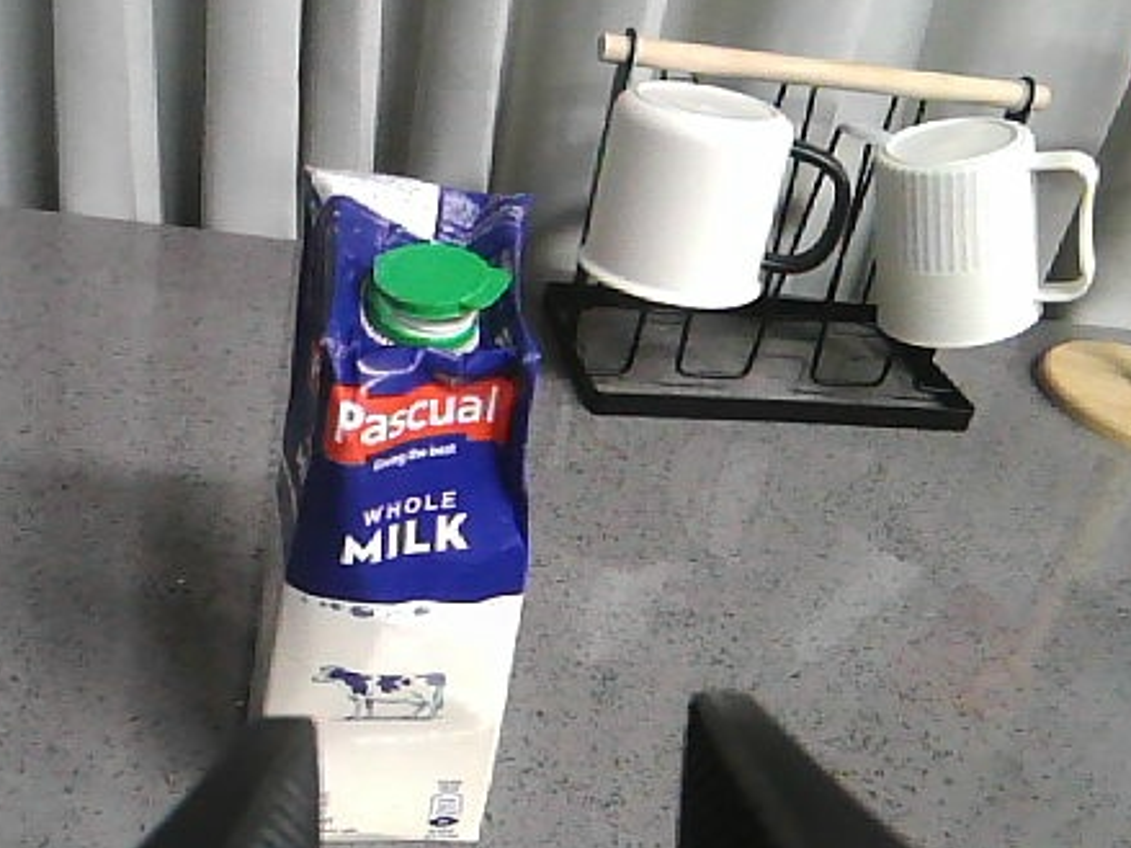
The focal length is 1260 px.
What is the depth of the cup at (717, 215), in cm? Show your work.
Physical size ≈ 10.5 cm
Edges: (697, 308), (745, 97)
Size in pixels = √((745 - 697)² + (308 - 97)²) = 216 px
Distance = focal length × physical size / size in pixels = 1260 × 10.5 / 216 = 61.2 cm
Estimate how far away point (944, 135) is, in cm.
65.2
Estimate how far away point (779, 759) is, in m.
0.099
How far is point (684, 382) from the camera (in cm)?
70.5
